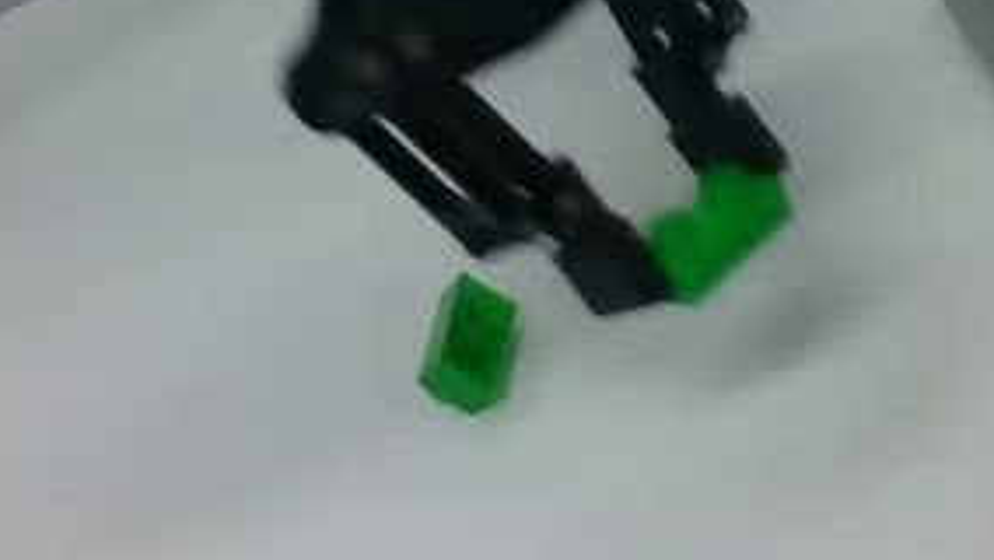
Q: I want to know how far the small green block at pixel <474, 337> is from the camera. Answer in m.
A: 0.494 metres
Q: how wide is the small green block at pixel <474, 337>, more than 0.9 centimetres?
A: yes
